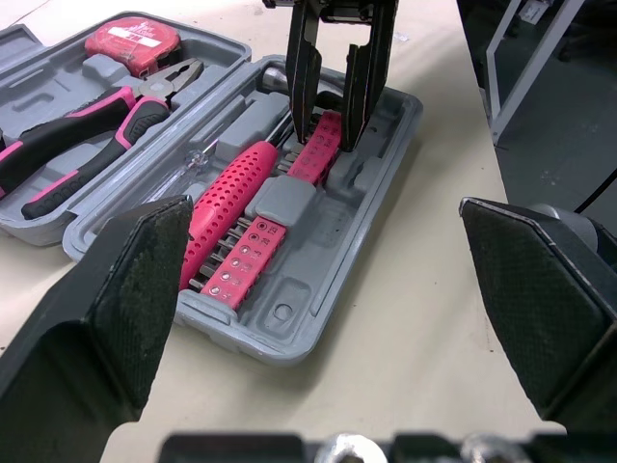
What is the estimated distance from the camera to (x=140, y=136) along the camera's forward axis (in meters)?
0.215

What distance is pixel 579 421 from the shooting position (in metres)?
0.062

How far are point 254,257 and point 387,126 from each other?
0.447 feet

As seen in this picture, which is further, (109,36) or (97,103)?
(109,36)

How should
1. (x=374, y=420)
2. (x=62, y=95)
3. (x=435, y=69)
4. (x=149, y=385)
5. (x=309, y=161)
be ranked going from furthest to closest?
(x=435, y=69)
(x=62, y=95)
(x=309, y=161)
(x=374, y=420)
(x=149, y=385)

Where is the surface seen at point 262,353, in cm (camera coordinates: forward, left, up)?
(13.1, 1.6, -4.3)

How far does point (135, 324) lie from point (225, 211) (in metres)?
0.118

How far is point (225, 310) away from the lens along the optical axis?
143 mm

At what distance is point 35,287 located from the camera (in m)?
0.163

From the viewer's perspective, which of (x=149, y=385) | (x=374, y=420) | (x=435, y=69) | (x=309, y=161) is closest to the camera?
(x=149, y=385)

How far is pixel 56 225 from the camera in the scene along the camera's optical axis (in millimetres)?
169

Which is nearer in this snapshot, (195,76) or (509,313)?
(509,313)

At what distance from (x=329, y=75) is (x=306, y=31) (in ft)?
0.200

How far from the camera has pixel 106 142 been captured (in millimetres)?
221

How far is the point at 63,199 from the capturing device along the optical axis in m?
0.178

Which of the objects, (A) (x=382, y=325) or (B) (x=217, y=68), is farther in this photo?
(B) (x=217, y=68)

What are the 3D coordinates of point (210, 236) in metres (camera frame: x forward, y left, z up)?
(0.170, 0.044, -0.003)

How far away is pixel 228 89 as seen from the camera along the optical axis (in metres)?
0.242

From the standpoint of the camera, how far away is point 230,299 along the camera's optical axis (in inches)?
5.84

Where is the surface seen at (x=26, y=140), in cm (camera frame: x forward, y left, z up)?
(19.7, 15.0, 4.8)

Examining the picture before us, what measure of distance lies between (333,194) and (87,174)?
12.8cm

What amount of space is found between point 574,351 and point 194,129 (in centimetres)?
20.6

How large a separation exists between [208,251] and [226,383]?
0.058m
